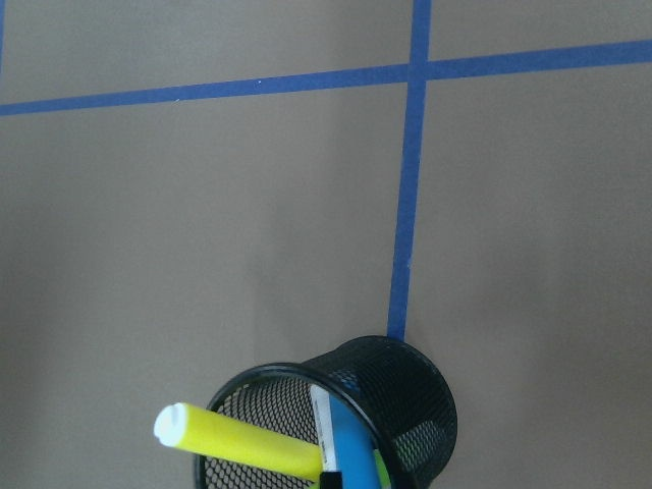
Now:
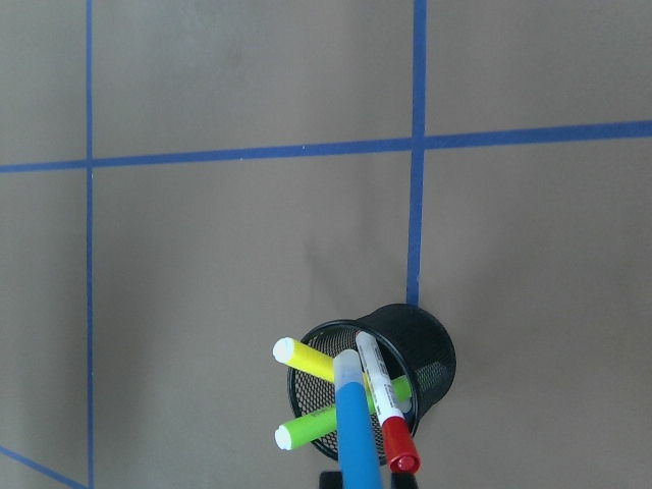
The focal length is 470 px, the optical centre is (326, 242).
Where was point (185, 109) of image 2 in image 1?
[113, 37]
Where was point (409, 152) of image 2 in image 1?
[404, 84]
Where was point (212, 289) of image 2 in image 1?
[129, 275]
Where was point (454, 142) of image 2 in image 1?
[471, 68]
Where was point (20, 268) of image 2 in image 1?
out of view
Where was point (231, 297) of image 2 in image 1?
[153, 287]
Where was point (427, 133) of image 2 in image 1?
[431, 58]
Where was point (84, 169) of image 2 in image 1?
out of view
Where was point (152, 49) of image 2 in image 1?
out of view
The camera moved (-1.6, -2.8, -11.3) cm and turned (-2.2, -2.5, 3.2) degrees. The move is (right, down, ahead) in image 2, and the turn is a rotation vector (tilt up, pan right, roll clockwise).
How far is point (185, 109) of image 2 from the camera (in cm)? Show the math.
Match in image 1: (113, 37)
Lens distortion: small
Corrected for the turn = (113, 37) rotated by (2.2, 2.5, -3.2) degrees = (122, 31)
Disparity in y = 31 - 109 = -78 px
Pixels from centre = 31 - 242 = -211 px
Depth = (focal length · move down - pixels from centre · move ahead) / disparity = (470 · (-2.8) - (-211) · (-11.3)) / (-78) = (-1316 - 2384.3) / (-78) = -3700.3 / (-78) = 47.4 cm
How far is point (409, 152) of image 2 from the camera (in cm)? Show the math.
Match in image 1: (404, 84)
Lens distortion: small
Corrected for the turn = (404, 84) rotated by (2.2, 2.5, -3.2) degrees = (417, 57)
Disparity in y = 57 - 152 = -95 px
Pixels from centre = 57 - 242 = -185 px
Depth = (focal length · move down - pixels from centre · move ahead) / disparity = (470 · (-2.8) - (-185) · (-11.3)) / (-95) = (-1316 - 2090.5) / (-95) = -3406.5 / (-95) = 35.9 cm
